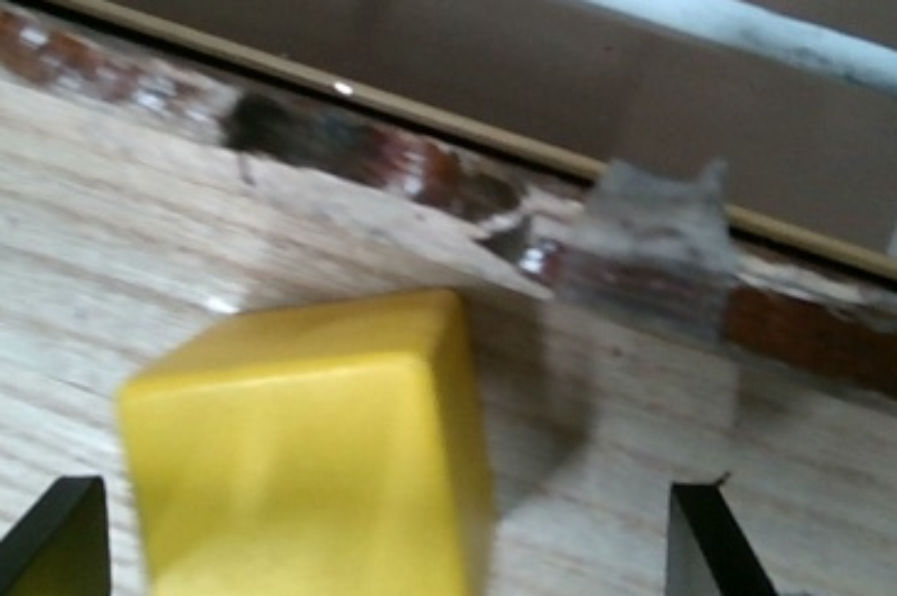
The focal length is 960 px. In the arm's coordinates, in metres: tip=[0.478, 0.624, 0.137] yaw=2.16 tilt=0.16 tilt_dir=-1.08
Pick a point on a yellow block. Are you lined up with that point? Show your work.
Yellow block: at (309, 486)
Spot straight below the gripper: (396, 505)
Offset right in the picture ~ -0.008 m
Offset up in the picture ~ 0.014 m
Picture right, in the arm's axes = (cos(yaw), sin(yaw)) = (cos(2.16), sin(2.16)) = (-0.556, 0.831)
Picture up, in the arm's axes = (-sin(yaw), cos(yaw)) = (-0.831, -0.556)
Move = offset right * picture right + offset up * picture up = -0.008 * (-0.556, 0.831) + 0.014 * (-0.831, -0.556) = (-0.007, -0.014) m
New position = tip + move = (0.478, 0.624) + (-0.007, -0.014) = (0.471, 0.610) m
Distance to move = sqrt((-0.007)**2 + (-0.014)**2) = 0.016 m
Lined up (within 0.02 m)? 0.016 < 0.02, so yes
